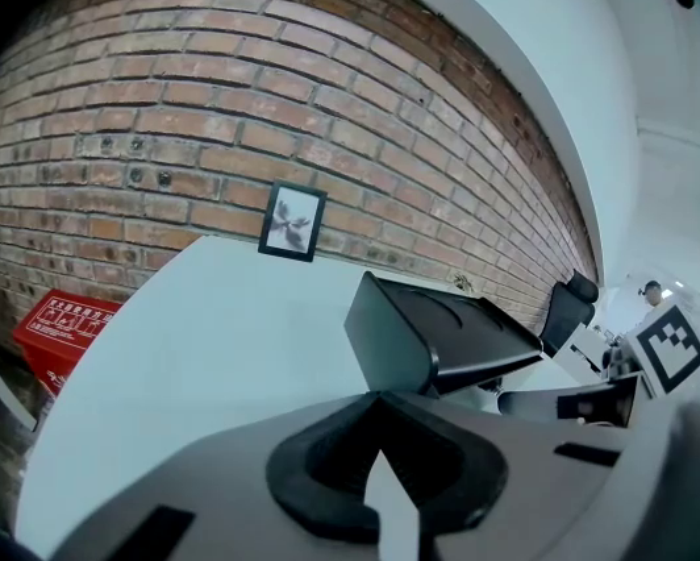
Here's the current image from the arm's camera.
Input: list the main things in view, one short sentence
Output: A brick wall, a framed picture, a white table, a black boxy object, a red box, a black chair and a person in the background.
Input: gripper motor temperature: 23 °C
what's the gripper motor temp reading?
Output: 23 °C
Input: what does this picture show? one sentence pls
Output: A wide-angle wrist-camera view of a gripper over a white tabletop beside a brick wall, with a room opening up on the right.
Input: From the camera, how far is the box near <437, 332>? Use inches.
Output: 6.5 inches
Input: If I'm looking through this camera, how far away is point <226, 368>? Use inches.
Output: 5.8 inches
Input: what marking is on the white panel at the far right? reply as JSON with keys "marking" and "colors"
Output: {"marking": "square fiducial-style tag", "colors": ["black", "white"]}
